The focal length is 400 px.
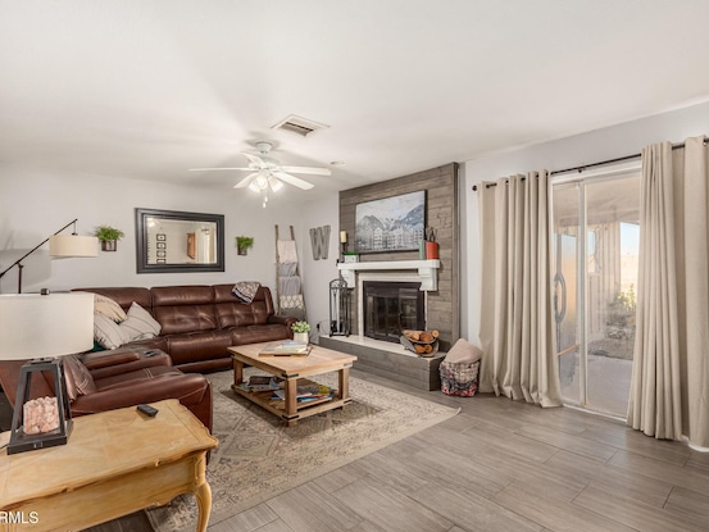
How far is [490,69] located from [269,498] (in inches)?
111

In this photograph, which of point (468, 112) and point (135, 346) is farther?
point (135, 346)

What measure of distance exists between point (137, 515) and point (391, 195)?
165 inches

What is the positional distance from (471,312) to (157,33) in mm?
3735

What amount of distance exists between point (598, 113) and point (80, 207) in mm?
5626

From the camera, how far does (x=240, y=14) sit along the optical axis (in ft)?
6.18

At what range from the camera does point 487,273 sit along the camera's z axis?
4.18 metres

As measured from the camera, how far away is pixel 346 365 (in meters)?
3.61

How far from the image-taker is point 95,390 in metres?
2.31

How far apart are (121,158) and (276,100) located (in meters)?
2.43

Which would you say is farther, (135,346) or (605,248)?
(135,346)

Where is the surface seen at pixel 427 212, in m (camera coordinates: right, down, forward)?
(0.89, -0.65, 4.81)

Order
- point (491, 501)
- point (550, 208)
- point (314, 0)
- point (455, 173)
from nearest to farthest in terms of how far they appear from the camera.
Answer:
point (314, 0) < point (491, 501) < point (550, 208) < point (455, 173)

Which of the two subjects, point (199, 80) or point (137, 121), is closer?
point (199, 80)

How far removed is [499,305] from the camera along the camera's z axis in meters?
4.00

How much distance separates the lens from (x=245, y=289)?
19.3 ft

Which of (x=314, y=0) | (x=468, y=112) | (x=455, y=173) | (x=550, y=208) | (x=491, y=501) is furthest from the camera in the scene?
(x=455, y=173)

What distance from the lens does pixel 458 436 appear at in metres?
3.03

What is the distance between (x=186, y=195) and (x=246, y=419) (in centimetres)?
364

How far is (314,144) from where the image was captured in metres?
3.79

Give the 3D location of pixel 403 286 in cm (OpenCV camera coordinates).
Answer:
(63, 27, 511)

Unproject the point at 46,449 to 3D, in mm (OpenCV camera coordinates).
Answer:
(-1205, 719, 1560)

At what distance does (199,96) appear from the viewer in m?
2.75
